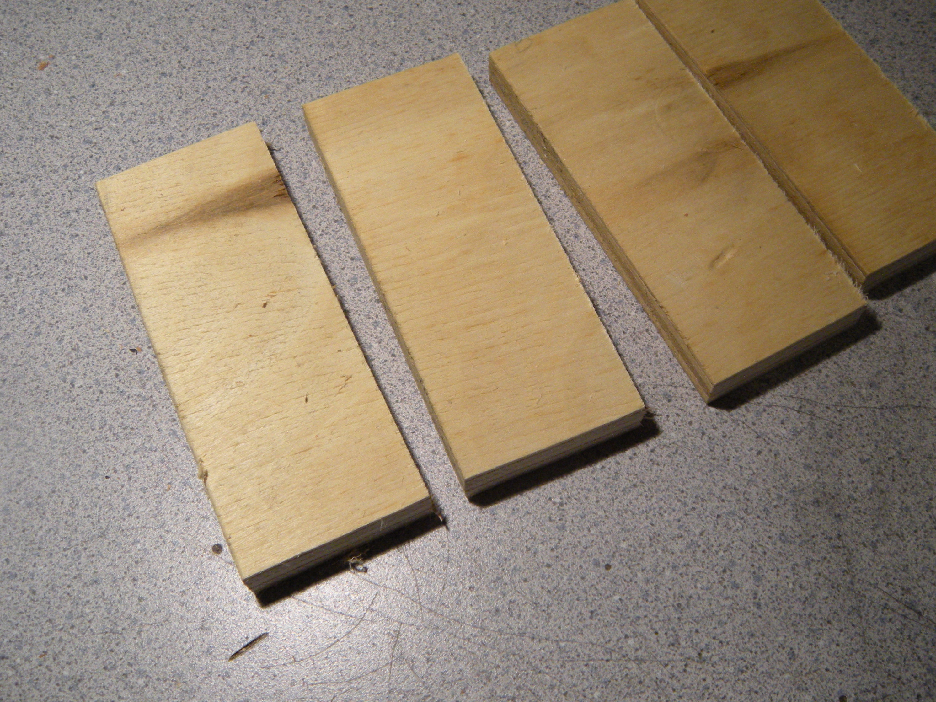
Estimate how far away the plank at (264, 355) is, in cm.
29.0
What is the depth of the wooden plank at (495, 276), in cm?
30.3
